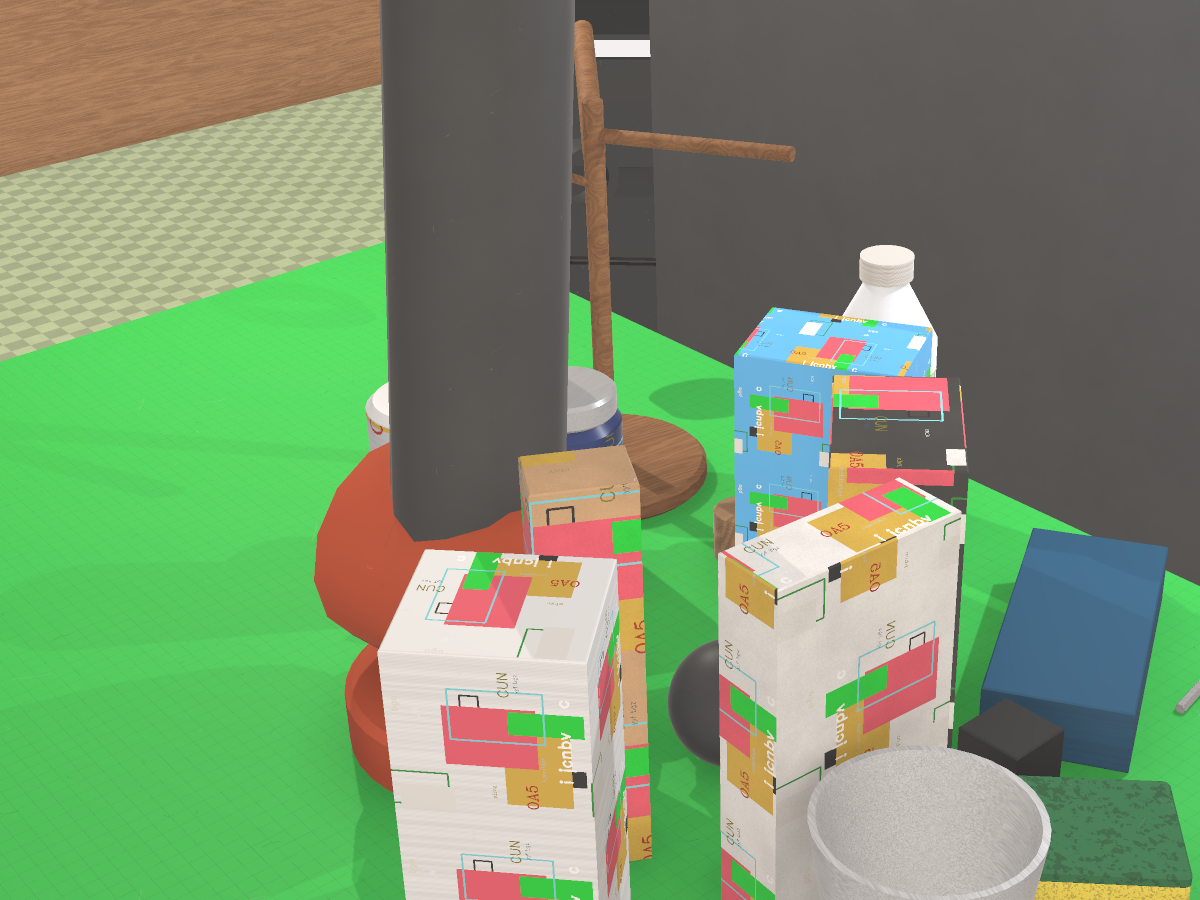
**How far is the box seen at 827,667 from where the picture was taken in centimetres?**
71.8 cm

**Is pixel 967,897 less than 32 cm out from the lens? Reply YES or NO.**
NO

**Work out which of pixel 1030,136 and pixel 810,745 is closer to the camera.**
pixel 810,745

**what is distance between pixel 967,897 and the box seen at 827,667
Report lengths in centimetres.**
10.3 cm

